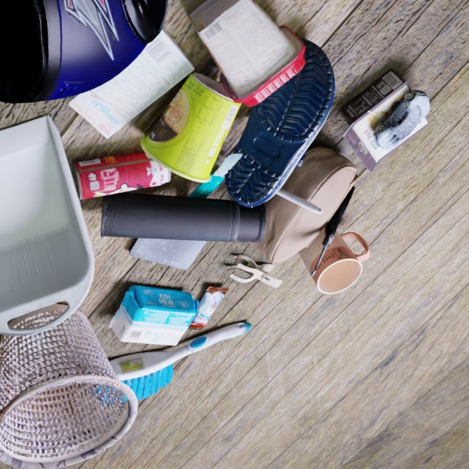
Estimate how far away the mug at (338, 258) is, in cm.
128.3
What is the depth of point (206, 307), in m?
1.314
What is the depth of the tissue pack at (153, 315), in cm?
126.2
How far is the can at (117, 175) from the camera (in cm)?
105.2
